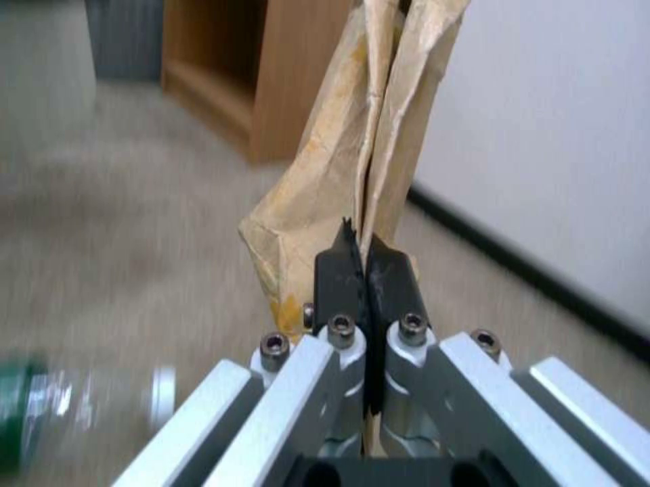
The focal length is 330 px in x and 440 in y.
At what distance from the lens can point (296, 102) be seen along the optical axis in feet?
2.558

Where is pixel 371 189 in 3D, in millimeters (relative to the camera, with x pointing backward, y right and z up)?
(-131, 18, 16)

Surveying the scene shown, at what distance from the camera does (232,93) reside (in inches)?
36.20

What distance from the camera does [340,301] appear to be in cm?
10.6

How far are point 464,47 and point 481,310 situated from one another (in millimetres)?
439

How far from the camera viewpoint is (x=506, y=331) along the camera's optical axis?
61.1 centimetres

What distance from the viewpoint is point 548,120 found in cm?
66.1

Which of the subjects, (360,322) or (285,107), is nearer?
(360,322)

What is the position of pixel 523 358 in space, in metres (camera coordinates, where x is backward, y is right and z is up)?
(-0.572, 0.345, -0.149)

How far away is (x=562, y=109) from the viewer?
645 mm

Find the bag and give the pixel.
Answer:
(353, 149)

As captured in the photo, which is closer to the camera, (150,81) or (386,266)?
(386,266)

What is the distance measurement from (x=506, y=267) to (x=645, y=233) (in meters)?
0.231

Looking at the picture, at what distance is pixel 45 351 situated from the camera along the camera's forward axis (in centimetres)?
32.9

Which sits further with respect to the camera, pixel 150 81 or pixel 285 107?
pixel 150 81

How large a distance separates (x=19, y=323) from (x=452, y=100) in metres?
0.810

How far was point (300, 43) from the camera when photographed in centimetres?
72.5

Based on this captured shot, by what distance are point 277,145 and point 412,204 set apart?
0.362m
